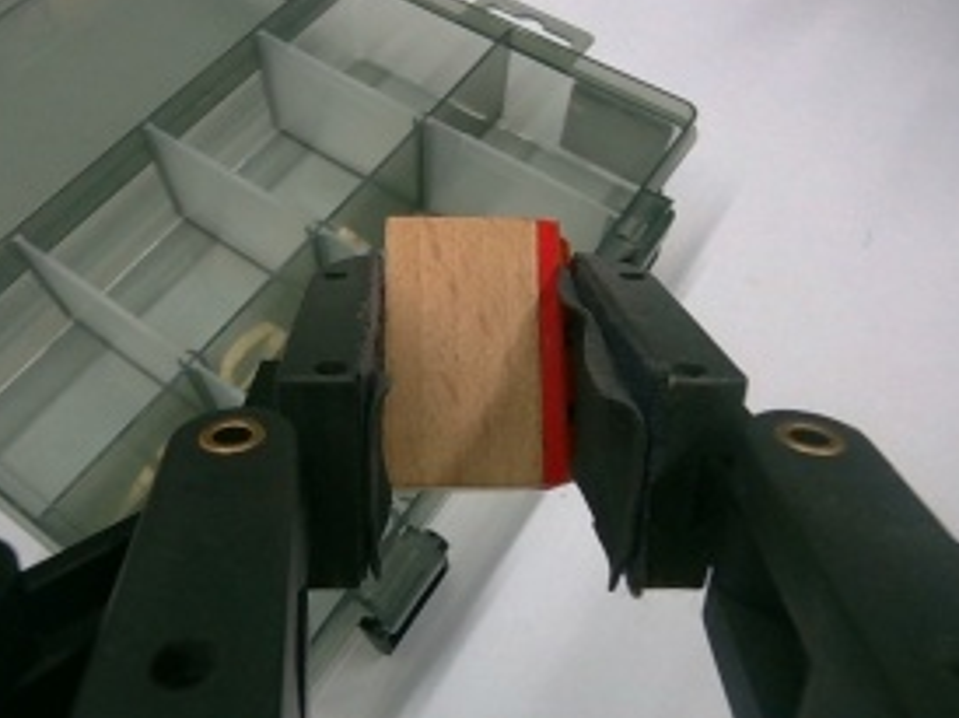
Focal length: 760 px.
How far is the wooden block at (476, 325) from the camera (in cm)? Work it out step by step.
Physical size ≈ 3.2 cm
Endpoints: (476, 218), (476, 485)
Apparent size = 485 - 218 = 267 px
Depth = focal length · physical size / apparent size = 760 · 3.2 / 267 = 9.1 cm
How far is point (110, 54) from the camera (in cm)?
28.3
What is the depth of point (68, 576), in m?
0.069
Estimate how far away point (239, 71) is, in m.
0.238
